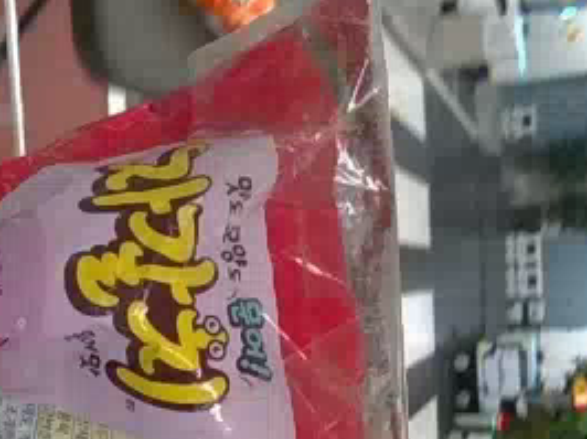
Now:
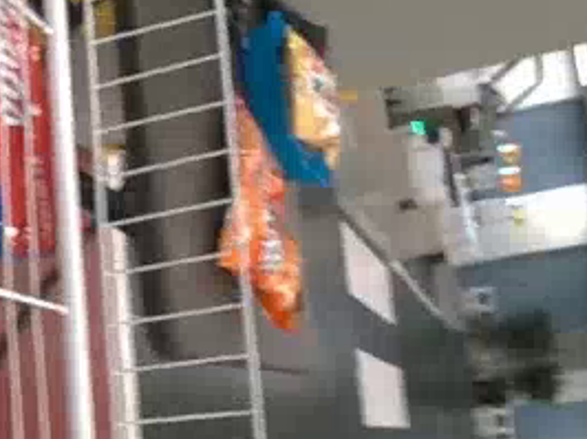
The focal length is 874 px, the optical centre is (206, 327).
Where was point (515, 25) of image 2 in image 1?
out of view
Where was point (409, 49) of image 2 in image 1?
out of view
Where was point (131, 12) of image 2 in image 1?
out of view
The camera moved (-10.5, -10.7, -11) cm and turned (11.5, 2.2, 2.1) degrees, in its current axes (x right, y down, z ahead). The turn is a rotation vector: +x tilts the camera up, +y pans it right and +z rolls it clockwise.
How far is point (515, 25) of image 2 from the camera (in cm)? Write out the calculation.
Same point in image 1: out of view, so can't triangulate
Depth ≈ 185.5 cm
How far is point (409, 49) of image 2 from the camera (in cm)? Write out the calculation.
Same point in image 1: out of view, so can't triangulate
Depth ≈ 194.0 cm
